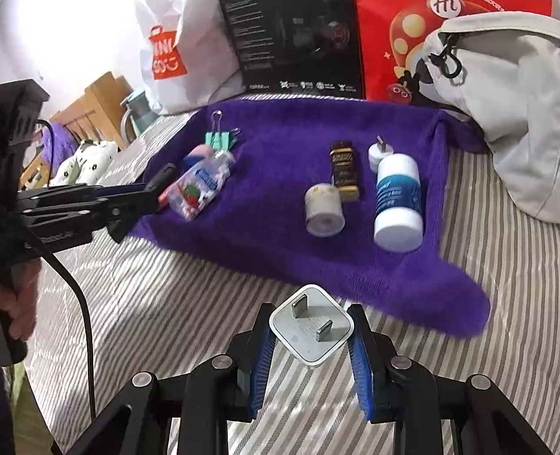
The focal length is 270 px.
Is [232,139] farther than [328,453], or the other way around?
[232,139]

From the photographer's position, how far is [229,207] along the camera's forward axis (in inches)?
10.42

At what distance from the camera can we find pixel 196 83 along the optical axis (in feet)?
1.313

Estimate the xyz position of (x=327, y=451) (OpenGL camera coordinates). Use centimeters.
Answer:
(2.5, -13.8, -12.0)

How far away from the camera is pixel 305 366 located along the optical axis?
161 millimetres

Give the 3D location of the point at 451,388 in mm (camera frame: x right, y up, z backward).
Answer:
(51, -49, -57)

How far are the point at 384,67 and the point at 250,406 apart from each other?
346mm

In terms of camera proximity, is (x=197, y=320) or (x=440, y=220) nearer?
(x=440, y=220)

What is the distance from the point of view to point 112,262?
0.282 m

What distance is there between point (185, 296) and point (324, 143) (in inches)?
8.37

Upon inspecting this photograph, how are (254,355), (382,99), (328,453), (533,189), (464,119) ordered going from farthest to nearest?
(382,99), (464,119), (533,189), (328,453), (254,355)

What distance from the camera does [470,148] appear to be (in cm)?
22.7

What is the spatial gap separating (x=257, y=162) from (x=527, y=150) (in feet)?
0.889

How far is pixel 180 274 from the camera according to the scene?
0.238 m

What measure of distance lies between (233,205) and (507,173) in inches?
10.59

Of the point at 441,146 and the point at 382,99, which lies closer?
the point at 441,146

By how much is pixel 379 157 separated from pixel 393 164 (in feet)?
0.097

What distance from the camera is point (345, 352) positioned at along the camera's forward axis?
158 mm

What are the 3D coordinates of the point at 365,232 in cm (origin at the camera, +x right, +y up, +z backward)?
(6.7, -0.3, -20.5)

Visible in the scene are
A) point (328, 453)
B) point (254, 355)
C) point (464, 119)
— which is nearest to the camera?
point (254, 355)

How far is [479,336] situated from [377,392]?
0.132 meters

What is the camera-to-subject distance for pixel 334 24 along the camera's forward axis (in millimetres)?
266

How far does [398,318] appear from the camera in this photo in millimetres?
157
